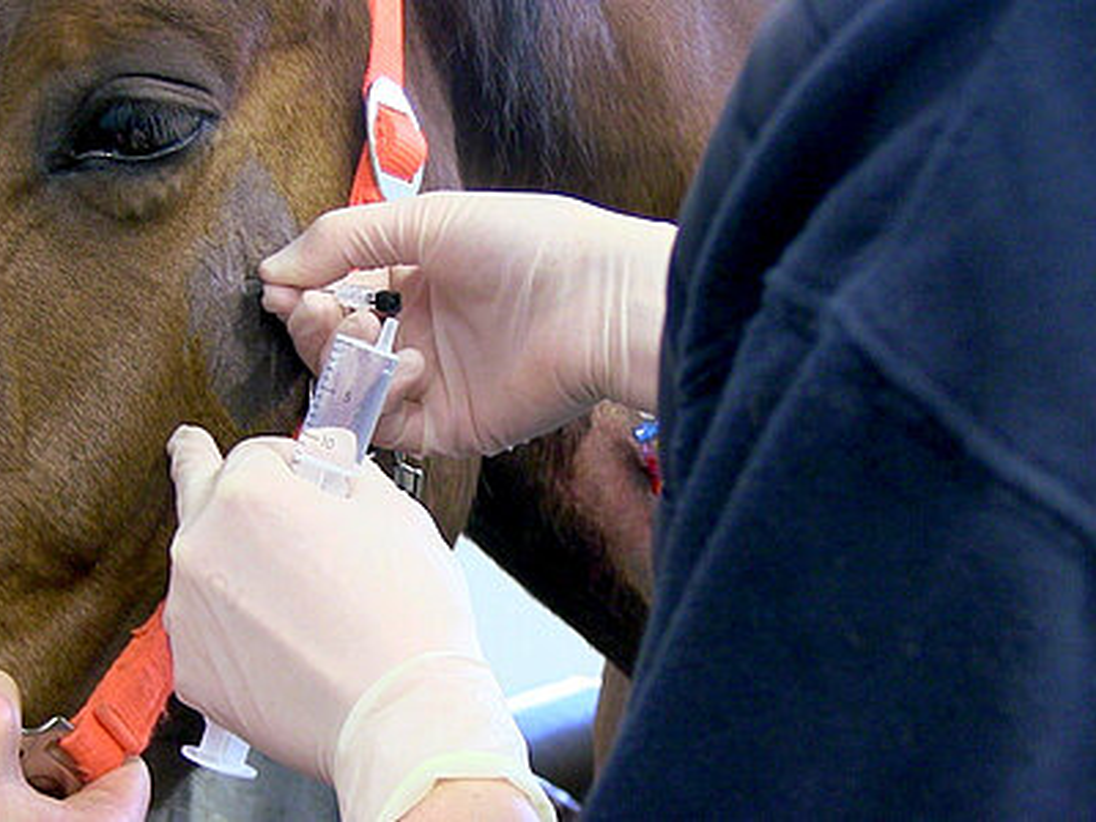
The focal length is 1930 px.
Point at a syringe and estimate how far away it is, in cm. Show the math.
Location: (324, 467)
Edges: (215, 768), (390, 291)
Size in pixels = √((390 - 215)² + (768 - 291)²) = 508 px
Actual size ≈ 17.5 cm
Distance from the camera = focal length × actual size / size in pixels = 1930 × 17.5 / 508 = 66.5 cm
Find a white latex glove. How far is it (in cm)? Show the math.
Location: (491, 313)
Edges: (267, 291), (656, 324)
Size in pixels = √((656 - 267)² + (324 - 291)²) = 390 px
Actual size ≈ 14.1 cm
Distance from the camera = focal length × actual size / size in pixels = 1930 × 14.1 / 390 = 69.8 cm
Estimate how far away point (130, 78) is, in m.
0.650
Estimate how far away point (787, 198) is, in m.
0.411
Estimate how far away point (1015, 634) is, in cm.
39.4
